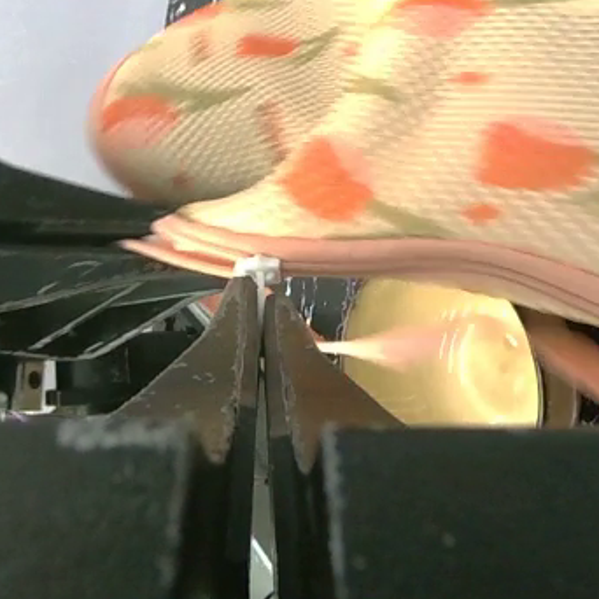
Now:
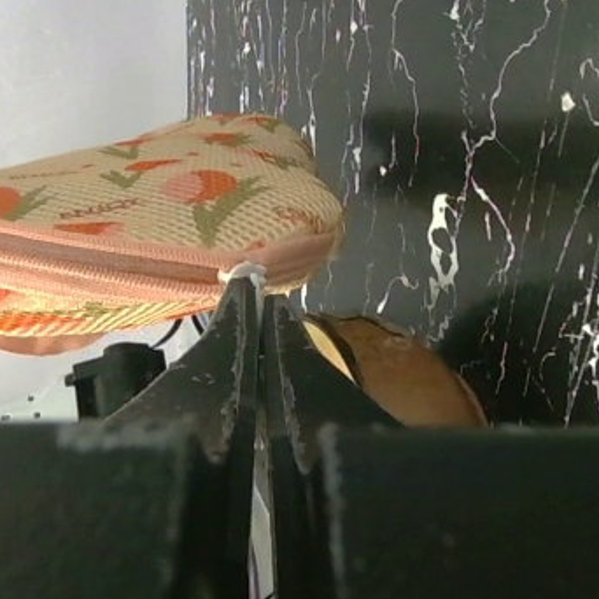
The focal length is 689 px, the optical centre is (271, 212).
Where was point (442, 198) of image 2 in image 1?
hidden
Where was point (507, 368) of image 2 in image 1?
hidden
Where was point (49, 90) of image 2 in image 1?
[9, 48]
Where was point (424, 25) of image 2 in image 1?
hidden
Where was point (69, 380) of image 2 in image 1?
hidden
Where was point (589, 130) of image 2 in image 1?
out of view
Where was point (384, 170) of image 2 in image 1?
hidden
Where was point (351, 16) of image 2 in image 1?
hidden
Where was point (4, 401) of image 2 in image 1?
out of view
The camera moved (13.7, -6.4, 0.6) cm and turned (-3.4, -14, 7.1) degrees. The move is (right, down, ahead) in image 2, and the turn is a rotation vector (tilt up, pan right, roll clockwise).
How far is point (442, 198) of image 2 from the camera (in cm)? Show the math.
In image 1: hidden, so can't triangulate
Depth: about 30.8 cm
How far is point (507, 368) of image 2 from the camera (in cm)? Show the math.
In image 1: hidden, so can't triangulate
Depth: about 27.4 cm
